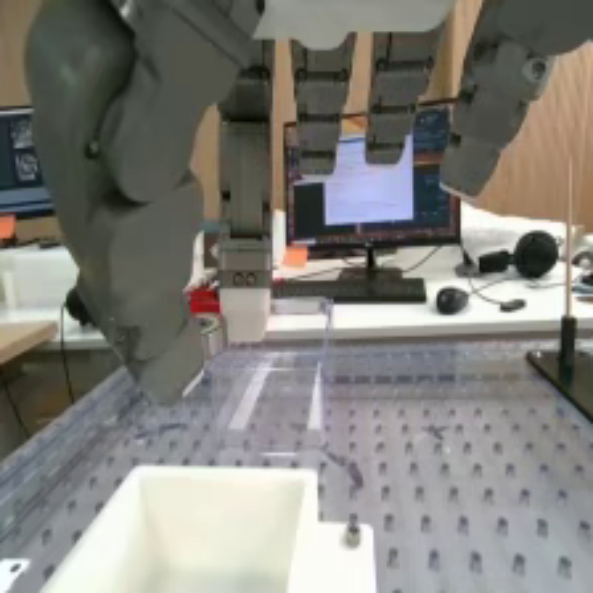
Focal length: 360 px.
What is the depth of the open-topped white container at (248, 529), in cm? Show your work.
Real span ≈ 15.6 cm
Opposite edges: (88, 529), (371, 529)
Span in pixels = 371 − 88 = 283 px
Distance from the camera = focal length × real span / span in pixels = 360 × 15.6 / 283 = 19.8 cm
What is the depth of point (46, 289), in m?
1.122
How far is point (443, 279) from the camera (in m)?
1.079
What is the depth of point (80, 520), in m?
0.265
